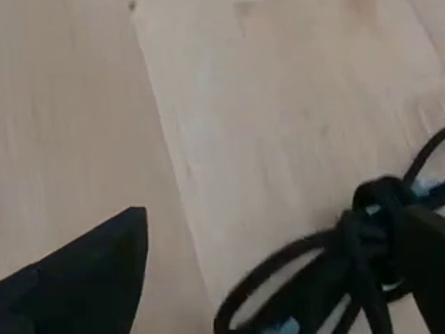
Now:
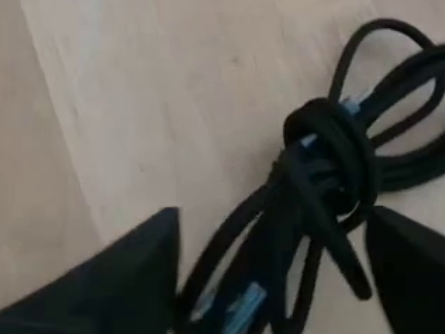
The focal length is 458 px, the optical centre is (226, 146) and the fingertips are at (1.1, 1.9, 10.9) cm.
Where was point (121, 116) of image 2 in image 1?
[226, 175]
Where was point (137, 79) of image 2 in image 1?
[240, 143]
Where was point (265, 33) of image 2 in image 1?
[351, 107]
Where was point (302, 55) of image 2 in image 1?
[384, 129]
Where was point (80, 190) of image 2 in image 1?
[190, 239]
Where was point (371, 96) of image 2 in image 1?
[441, 186]
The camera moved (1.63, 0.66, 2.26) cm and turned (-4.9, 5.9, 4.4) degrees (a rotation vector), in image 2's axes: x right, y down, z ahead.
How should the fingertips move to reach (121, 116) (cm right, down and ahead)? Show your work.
Same point in image 1: (226, 175)
Lens distortion: small
With the camera's turn undone = (226, 175) rotated by (4.9, -5.9, -4.4) degrees = (179, 138)
Parallax in x = 179 - 121 = 58 px
Pixels from centre = 179 - 226 = -47 px
Depth = (focal length * move right - pixels from centre * move ahead) / parallax = (458 * 1.63 - (-47) * 2.26) / 58 = (746.54 - (-106.22)) / 58 = 852.76 / 58 = 14.7 cm
Right of the camera = (x - centre x) * depth / focal length = (121 - 226) * 14.7 / 458 = -3.4 cm
Down from the camera = (y - centre y) * depth / focal length = (116 - 146) * 14.7 / 458 = -1.0 cm
Offset = (right, down, depth) - fingertips = (-3.4, -1.0, 14.7) - (1.1, 1.9, 10.9) = (-4.5, -2.9, 3.8) cm
Between the fingers? no
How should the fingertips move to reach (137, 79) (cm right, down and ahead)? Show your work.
Same point in image 1: (240, 143)
Lens distortion: small
With the camera's turn undone = (240, 143) rotated by (4.9, -5.9, -4.4) degrees = (191, 104)
Parallax in x = 191 - 137 = 54 px
Pixels from centre = 191 - 226 = -35 px
Depth = (focal length * move right - pixels from centre * move ahead) / parallax = (458 * 1.63 - (-35) * 2.26) / 54 = (746.54 - (-79.1)) / 54 = 825.64 / 54 = 15.3 cm
Right of the camera = (x - centre x) * depth / focal length = (137 - 226) * 15.3 / 458 = -3.0 cm
Down from the camera = (y - centre y) * depth / focal length = (79 - 146) * 15.3 / 458 = -2.2 cm
Offset = (right, down, depth) - fingertips = (-3.0, -2.2, 15.3) - (1.1, 1.9, 10.9) = (-4.1, -4.1, 4.4) cm
Between the fingers? no
